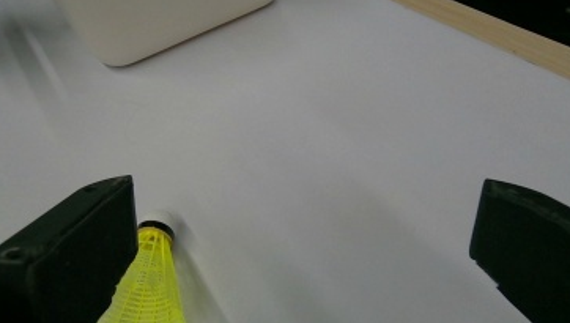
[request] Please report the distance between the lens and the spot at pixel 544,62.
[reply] 36.5 centimeters.
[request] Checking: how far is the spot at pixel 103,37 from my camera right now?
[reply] 32.9 centimeters.
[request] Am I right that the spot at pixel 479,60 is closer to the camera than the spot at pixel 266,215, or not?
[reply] No.
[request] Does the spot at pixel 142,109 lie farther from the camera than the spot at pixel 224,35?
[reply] No.
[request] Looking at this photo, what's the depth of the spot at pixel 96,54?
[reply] 34.8 centimeters.
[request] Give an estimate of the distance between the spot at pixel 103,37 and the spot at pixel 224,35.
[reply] 13.3 centimeters.
